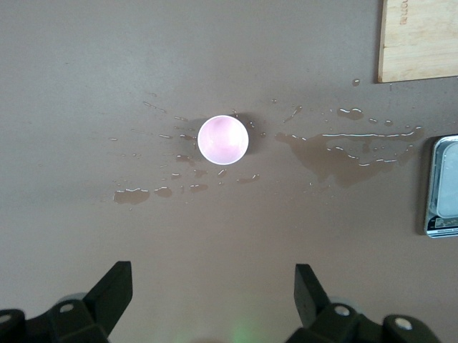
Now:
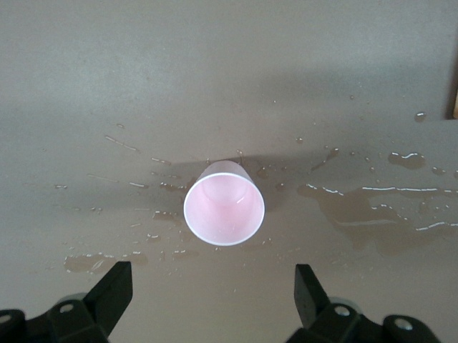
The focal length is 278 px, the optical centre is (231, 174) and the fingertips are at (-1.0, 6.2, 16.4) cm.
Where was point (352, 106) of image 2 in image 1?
[308, 76]
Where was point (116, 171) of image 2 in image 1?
[150, 126]
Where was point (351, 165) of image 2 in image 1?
[311, 118]
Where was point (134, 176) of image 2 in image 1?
[162, 130]
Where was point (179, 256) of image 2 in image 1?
[194, 189]
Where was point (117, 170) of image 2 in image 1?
[151, 126]
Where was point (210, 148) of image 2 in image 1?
[214, 109]
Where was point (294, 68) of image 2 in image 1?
[268, 52]
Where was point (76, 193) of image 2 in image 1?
[123, 143]
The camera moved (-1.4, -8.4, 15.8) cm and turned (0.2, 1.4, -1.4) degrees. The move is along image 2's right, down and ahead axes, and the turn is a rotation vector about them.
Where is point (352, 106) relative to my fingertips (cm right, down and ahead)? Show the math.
In image 1: (308, 76)
Lens distortion: small
With the camera's turn undone = (308, 76) rotated by (-0.2, -1.4, 1.4) degrees = (303, 80)
Disparity in x = 303 - 352 = -49 px
Pixels from centre = 303 - 231 = 72 px
Depth = (focal length * move right - pixels from centre * move ahead) / disparity = (278 * (-1.4) - 72 * 15.8) / (-49) = (-389.2 - 1137.6) / (-49) = -1526.8 / (-49) = 31.2 cm
Right of the camera ≈ 13.7 cm
Down from the camera ≈ -7.8 cm
Offset = (right, down, depth) - fingertips = (13.7, -7.8, 31.2) - (-1.0, 6.2, 16.4) = (14.7, -14.0, 14.8) cm
Between the fingers? no
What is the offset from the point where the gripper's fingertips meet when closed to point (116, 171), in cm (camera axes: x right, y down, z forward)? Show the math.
In image 1: (150, 126)
Lens distortion: small
With the camera's turn undone = (150, 126) rotated by (-0.2, -1.4, 1.4) degrees = (144, 125)
Disparity in y = 125 - 171 = -46 px
Pixels from centre = 125 - 174 = -49 px
Depth = (focal length * move down - pixels from centre * move ahead) / disparity = (278 * (-8.4) - (-49) * 15.8) / (-46) = (-2335.2 - (-774.2)) / (-46) = -1561 / (-46) = 33.9 cm
Right of the camera = (x - centre x) * depth / focal length = (116 - 231) * 33.9 / 278 = -14.0 cm
Down from the camera = (y - centre y) * depth / focal length = (171 - 174) * 33.9 / 278 = -0.4 cm
Offset = (right, down, depth) - fingertips = (-14.0, -0.4, 33.9) - (-1.0, 6.2, 16.4) = (-13.0, -6.6, 17.5) cm
Between the fingers? no
